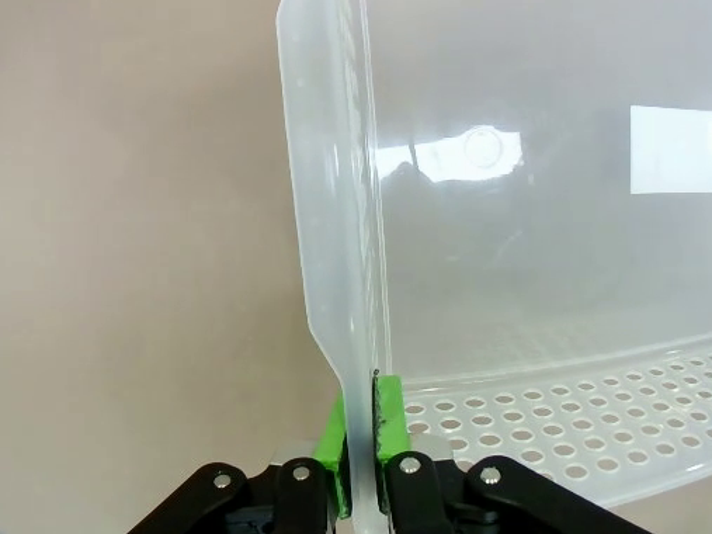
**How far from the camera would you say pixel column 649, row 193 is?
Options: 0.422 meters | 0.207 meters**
0.207 meters

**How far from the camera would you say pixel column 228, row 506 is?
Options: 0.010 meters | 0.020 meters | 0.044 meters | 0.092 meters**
0.092 meters

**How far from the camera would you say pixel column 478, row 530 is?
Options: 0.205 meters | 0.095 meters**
0.095 meters

